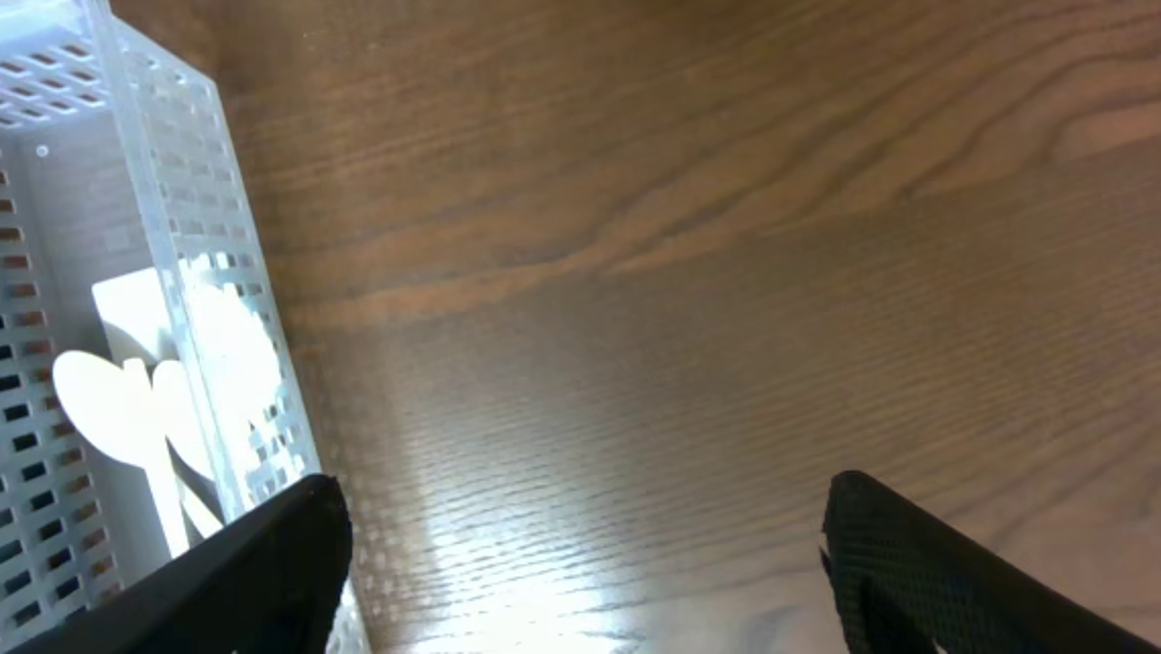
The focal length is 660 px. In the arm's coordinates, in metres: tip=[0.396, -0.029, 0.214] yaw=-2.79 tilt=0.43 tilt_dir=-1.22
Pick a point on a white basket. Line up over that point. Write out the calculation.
White basket: pixel (84, 178)
Spot straight below the gripper: (576, 355)
Error right in the image ≈ -0.240 m
Error up in the image ≈ 0.084 m
Image right, in the arm's axes = (cos(yaw), sin(yaw)) = (cos(-2.79), sin(-2.79)) = (-0.939, -0.344)
Image up, in the arm's axes = (-sin(yaw), cos(yaw)) = (0.344, -0.939)
Move = error right × image right + error up × image up = -0.240 × (-0.939, -0.344) + 0.084 × (0.344, -0.939) = (0.254, 0.004) m
Goal = tip + move = (0.396, -0.029) + (0.254, 0.004) = (0.650, -0.025) m
Distance to move = √(0.254² + 0.004²) = 0.254 m
Lined up already (within 0.02 m)? 0.254 ≥ 0.02, so no
